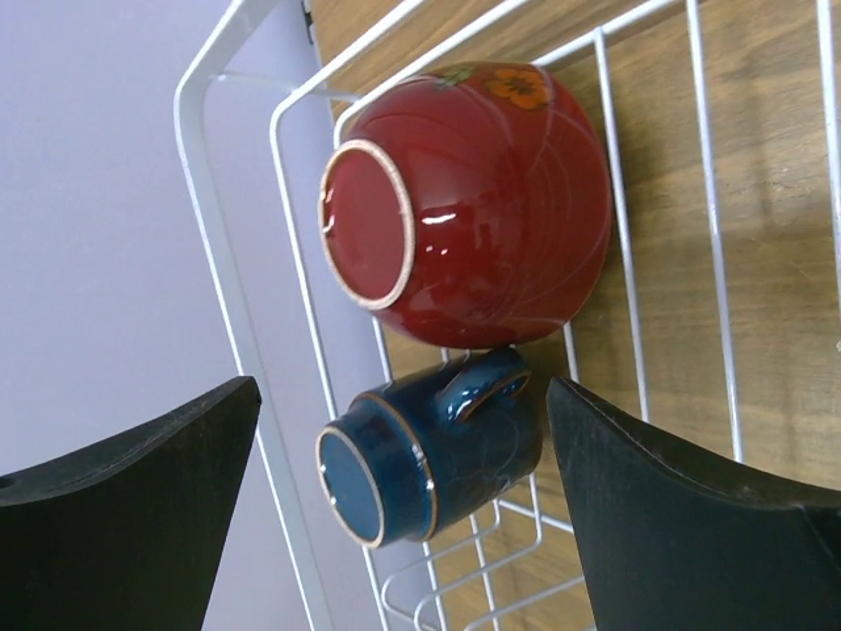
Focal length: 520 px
**Question:** If the camera-carrying gripper advances 2.9 cm, do the fingertips stop short of the point even with the red cup?
[A] No
[B] Yes
**Answer:** B

**Question:** In camera-relative terms, what left/right, up/down and forward/back movement carries the dark-blue mug at (427, 446) to the position of the red cup at (465, 209)?
[A] right: 1 cm, down: 8 cm and back: 3 cm
[B] right: 1 cm, up: 8 cm and back: 3 cm
**Answer:** B

